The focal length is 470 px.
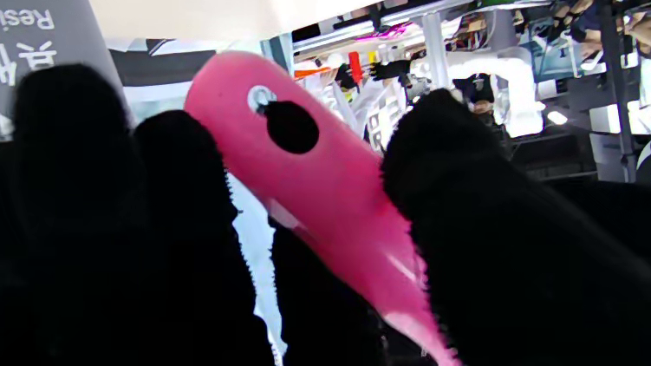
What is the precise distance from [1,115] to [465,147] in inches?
8.55

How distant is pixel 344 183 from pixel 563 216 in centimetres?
3.9

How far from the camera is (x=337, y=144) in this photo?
97 millimetres

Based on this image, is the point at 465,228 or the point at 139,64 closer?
the point at 465,228

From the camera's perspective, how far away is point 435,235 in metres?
0.08

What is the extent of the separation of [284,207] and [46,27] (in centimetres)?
21.4

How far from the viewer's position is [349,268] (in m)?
0.10

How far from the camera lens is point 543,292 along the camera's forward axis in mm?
68

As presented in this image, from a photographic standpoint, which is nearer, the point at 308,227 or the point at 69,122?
the point at 69,122

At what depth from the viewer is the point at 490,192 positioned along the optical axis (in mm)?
77

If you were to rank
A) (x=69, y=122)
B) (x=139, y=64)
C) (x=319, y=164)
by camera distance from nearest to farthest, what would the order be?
(x=69, y=122) < (x=319, y=164) < (x=139, y=64)

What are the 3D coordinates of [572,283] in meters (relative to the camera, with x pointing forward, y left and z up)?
(0.067, -0.032, -0.013)

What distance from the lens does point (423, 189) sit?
0.08m

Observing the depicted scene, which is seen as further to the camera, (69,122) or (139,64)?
(139,64)

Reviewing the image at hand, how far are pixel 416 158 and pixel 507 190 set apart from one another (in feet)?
0.05

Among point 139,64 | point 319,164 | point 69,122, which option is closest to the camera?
point 69,122

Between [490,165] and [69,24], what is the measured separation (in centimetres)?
25.2

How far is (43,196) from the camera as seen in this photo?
2.62 inches

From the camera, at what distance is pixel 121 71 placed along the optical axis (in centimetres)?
72.4

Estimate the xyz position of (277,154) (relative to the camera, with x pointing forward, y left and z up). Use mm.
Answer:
(95, 10, 6)

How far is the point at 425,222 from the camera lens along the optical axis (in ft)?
0.26

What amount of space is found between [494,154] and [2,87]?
22.6cm

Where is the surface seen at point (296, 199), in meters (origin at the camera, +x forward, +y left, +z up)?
(0.096, 0.006, -0.003)
